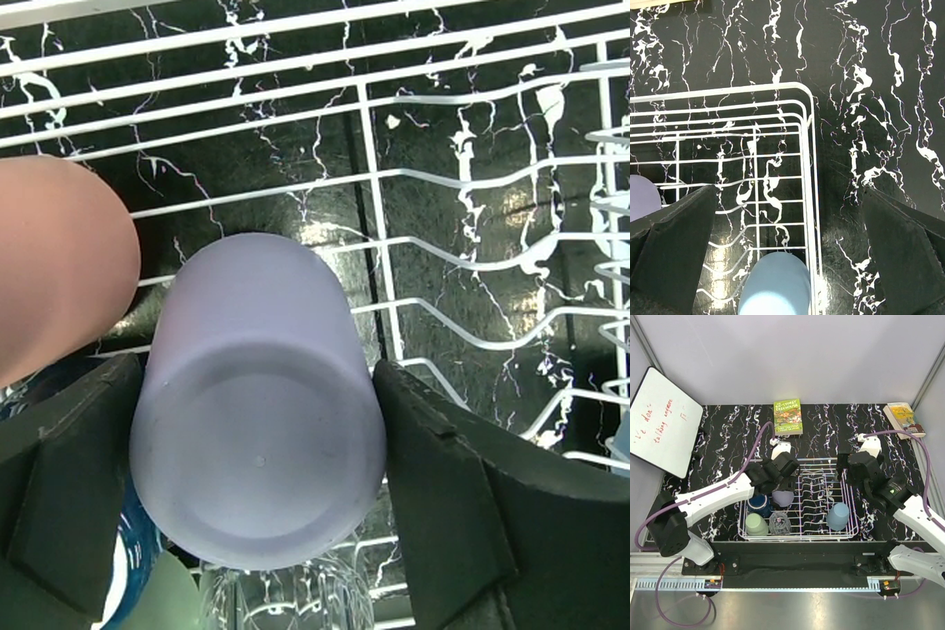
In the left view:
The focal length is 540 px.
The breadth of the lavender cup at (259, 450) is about 0.053m.
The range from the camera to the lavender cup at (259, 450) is 0.118m.
